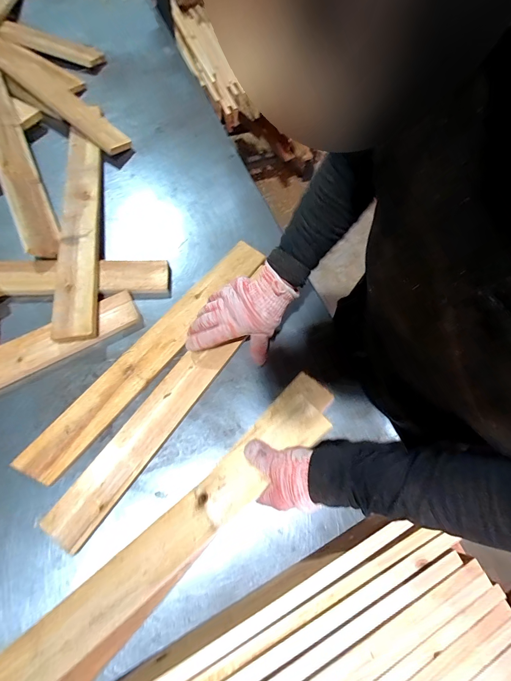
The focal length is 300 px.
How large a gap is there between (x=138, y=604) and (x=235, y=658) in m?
0.113

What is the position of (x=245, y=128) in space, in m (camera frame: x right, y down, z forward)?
(-0.049, -1.085, 1.541)

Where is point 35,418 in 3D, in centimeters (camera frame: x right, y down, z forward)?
(-31.7, 11.2, 43.4)

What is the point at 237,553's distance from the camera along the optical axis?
387 millimetres

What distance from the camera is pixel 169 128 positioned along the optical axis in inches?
27.11

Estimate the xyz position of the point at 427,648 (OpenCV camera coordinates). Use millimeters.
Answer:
(179, 320, 314)

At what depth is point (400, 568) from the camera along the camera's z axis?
33.9cm

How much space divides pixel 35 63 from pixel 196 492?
0.981 meters

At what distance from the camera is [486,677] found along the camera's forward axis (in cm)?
30.7

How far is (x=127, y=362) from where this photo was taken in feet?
1.502

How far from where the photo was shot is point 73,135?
636 millimetres

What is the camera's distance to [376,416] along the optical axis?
461 mm

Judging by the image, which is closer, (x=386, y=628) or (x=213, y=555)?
(x=386, y=628)

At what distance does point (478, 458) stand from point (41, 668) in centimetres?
47.4

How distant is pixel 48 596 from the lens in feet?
1.174

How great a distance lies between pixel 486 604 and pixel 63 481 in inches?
20.63

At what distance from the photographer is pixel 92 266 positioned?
19.59 inches

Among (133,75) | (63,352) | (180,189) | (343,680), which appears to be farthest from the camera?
(133,75)

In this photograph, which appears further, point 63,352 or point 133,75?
point 133,75

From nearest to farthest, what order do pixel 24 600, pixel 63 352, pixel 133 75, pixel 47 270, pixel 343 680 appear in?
pixel 343 680 < pixel 24 600 < pixel 63 352 < pixel 47 270 < pixel 133 75

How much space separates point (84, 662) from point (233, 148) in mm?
848

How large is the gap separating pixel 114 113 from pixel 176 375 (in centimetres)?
65.9
